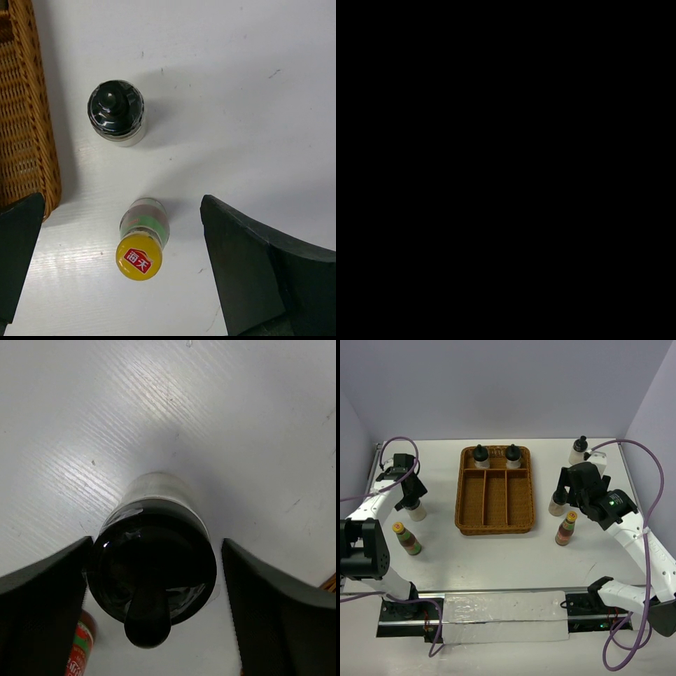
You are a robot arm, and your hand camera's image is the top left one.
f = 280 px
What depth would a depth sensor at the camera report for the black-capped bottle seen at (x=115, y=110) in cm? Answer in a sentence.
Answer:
The black-capped bottle seen at (x=115, y=110) is at a depth of 25.4 cm.
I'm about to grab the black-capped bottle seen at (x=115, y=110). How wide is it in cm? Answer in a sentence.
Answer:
The width of the black-capped bottle seen at (x=115, y=110) is 5.7 cm.
